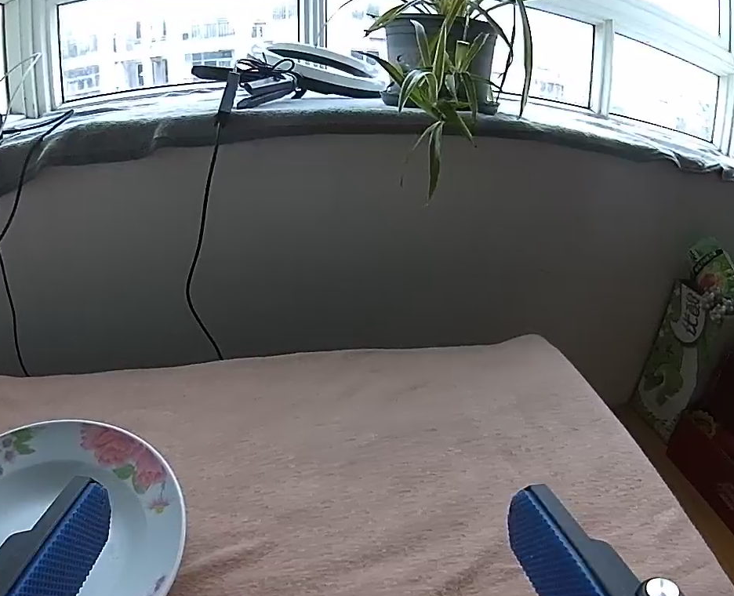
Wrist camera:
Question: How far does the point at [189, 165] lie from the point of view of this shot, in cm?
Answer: 44cm.

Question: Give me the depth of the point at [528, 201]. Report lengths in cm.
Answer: 54cm.

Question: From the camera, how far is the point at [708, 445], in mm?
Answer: 574mm.

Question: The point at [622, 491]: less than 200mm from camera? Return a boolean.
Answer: False

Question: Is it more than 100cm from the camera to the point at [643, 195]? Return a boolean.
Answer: False

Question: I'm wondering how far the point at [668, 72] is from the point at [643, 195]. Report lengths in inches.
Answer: 49in.

